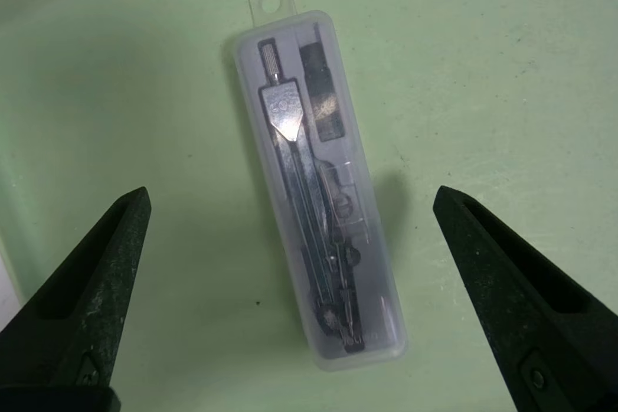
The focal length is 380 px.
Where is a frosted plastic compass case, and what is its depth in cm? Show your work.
Location: (288, 60)
Endpoints: (272, 204), (370, 180)
Apparent span = √((370 − 272)² + (204 − 180)²) = 101 px
Physical span ≈ 3.7 cm
Depth = focal length × physical span / apparent span = 380 × 3.7 / 101 = 13.9 cm
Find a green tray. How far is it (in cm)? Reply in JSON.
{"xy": [88, 90], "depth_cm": 15.5}
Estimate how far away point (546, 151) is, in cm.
14.0
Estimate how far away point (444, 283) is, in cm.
14.8
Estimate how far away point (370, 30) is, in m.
0.14
